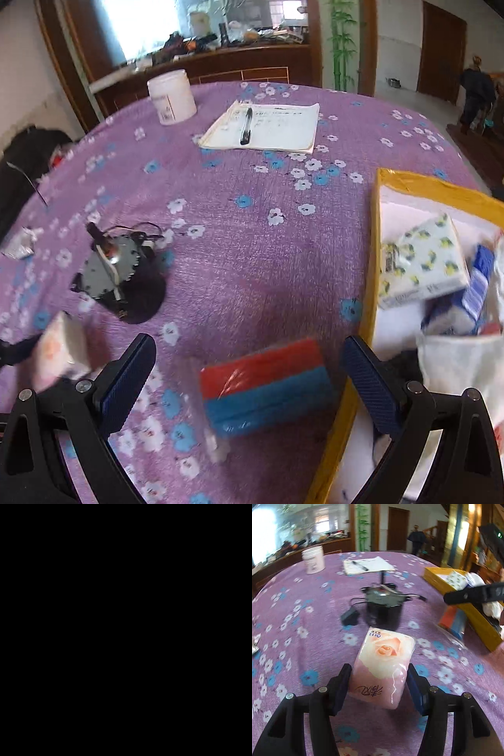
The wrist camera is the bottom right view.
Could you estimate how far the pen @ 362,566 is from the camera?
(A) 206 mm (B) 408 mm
(B) 408 mm

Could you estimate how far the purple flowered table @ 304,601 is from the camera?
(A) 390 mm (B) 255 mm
(B) 255 mm

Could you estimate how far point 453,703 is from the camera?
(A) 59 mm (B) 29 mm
(A) 59 mm

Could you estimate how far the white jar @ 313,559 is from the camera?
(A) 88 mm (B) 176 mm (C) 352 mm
(C) 352 mm

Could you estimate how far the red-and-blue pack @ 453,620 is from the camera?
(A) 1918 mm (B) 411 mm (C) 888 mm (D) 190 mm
(D) 190 mm

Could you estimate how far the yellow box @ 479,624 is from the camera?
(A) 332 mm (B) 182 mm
(B) 182 mm

